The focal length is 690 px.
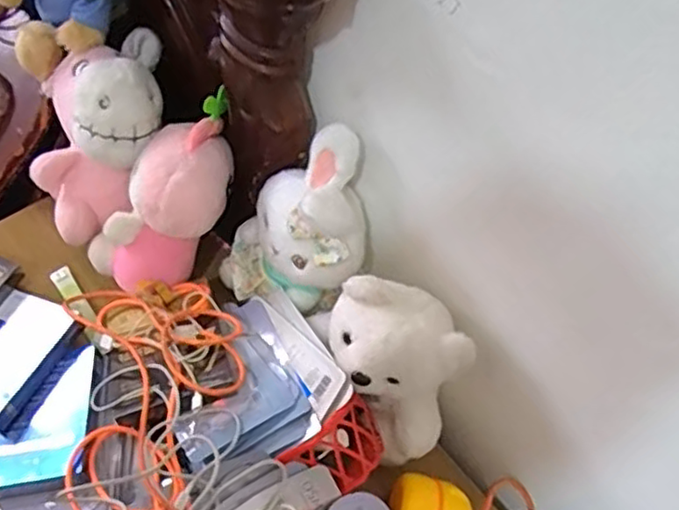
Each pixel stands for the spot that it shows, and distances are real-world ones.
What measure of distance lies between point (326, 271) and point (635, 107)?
1.034 feet

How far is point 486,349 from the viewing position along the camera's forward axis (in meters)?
0.690

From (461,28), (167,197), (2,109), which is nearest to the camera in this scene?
(461,28)

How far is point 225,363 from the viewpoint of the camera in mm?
690

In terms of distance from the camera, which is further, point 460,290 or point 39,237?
point 39,237

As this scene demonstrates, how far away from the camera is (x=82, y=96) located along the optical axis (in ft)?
2.340

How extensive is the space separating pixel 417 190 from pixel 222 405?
10.90 inches

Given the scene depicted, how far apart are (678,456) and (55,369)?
0.575 meters

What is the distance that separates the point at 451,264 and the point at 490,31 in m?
0.217

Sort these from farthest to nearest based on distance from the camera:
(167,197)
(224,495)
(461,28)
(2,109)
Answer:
(2,109), (167,197), (224,495), (461,28)

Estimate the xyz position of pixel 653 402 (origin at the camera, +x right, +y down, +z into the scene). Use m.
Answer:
(0.235, 0.115, 0.568)

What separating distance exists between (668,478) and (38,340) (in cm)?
68.0

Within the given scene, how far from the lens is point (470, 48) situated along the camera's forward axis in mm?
538

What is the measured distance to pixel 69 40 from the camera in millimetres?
734

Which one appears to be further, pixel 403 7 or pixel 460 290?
pixel 460 290

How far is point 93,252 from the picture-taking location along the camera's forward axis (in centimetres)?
76.1

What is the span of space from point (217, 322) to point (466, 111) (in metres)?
0.328

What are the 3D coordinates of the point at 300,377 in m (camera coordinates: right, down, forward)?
(-0.040, 0.121, 0.675)

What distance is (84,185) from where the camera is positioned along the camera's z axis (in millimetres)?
772

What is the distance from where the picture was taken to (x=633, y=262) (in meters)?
0.520

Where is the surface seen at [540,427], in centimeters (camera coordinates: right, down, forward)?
(18.7, 16.6, 68.3)

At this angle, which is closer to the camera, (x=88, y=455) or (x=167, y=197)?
(x=88, y=455)

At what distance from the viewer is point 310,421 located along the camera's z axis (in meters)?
0.651
